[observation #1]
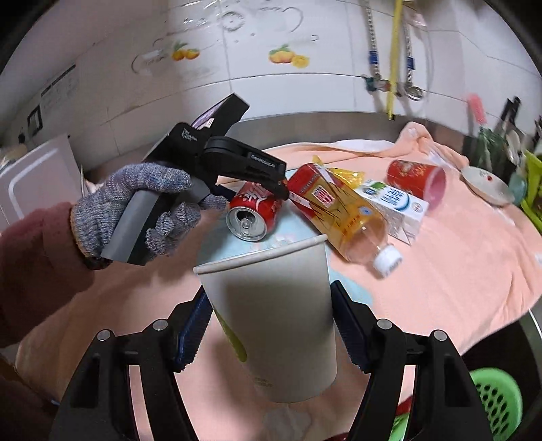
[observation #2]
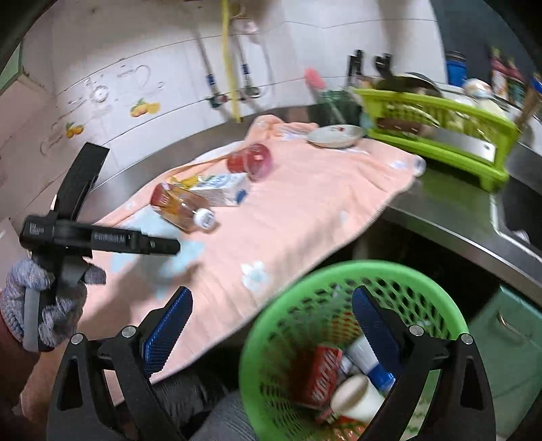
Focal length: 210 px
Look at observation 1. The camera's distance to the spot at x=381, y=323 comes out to 2.9 in.
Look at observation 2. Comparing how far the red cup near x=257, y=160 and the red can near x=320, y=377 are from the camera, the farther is the red cup.
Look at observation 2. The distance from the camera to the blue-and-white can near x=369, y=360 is 10.3 in.
